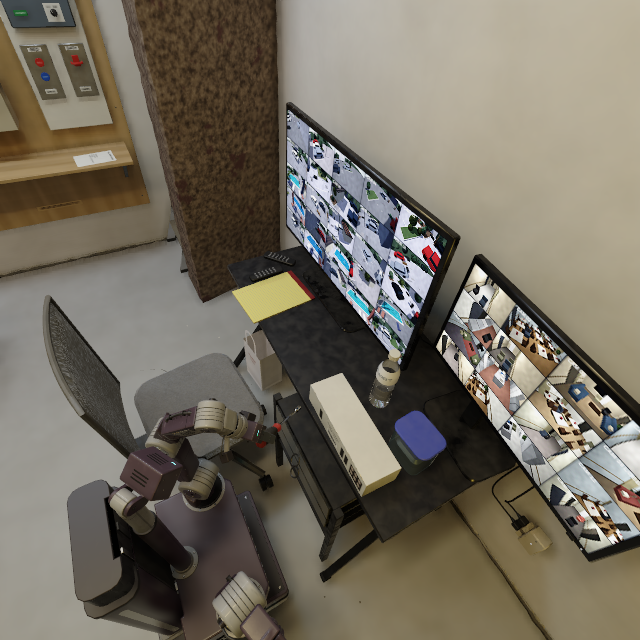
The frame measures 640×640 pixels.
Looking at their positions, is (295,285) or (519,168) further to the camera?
(295,285)

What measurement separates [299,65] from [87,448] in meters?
2.147

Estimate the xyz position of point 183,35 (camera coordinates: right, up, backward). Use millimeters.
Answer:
(-579, 1207, -1599)

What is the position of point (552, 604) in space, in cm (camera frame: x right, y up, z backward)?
(87.2, -106.7, -141.3)

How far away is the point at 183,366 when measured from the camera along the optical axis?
5.585 feet

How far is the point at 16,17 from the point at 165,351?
1790mm

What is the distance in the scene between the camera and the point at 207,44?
5.516 ft

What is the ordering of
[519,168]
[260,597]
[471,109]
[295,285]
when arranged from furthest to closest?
[295,285]
[471,109]
[519,168]
[260,597]

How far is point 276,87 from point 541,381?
6.604 ft

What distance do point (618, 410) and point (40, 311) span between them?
2.962 m

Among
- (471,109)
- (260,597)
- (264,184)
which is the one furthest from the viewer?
(264,184)

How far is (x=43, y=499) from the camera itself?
170.8 centimetres

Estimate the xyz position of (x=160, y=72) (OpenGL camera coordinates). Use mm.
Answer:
(-686, 1065, -1622)

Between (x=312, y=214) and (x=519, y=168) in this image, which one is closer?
(x=519, y=168)

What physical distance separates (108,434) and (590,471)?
116.8 cm

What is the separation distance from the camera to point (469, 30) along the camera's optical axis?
1003mm

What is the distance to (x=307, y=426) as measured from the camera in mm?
1351

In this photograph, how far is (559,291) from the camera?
1007mm

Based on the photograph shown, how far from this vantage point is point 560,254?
3.194 feet

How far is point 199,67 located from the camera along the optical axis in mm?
1713

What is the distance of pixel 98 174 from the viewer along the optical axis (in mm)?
2480

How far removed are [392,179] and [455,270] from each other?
1.464 ft
